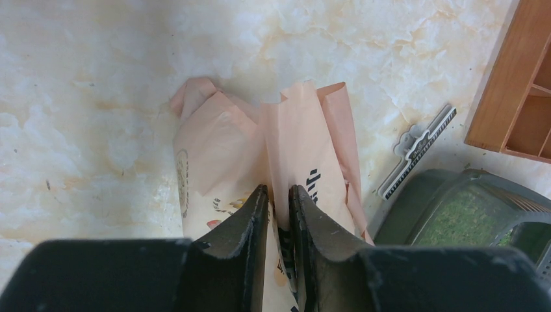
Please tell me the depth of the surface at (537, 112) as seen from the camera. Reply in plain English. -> Its depth is about 39.3 cm.
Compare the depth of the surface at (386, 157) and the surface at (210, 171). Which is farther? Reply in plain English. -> The more distant is the surface at (386, 157).
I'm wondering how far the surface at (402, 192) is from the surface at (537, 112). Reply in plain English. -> It's about 22.9 cm.
